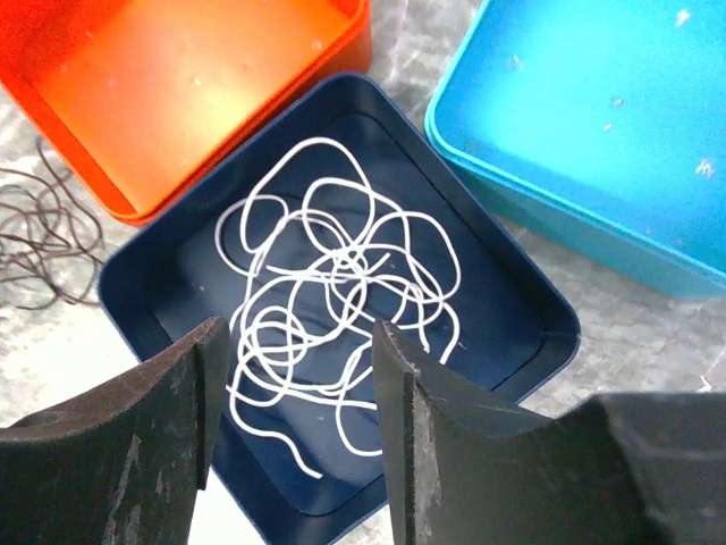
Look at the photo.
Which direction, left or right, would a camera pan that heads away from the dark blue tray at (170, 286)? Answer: right
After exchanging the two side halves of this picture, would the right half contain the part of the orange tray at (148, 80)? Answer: yes
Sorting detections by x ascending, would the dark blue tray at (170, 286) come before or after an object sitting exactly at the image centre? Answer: before
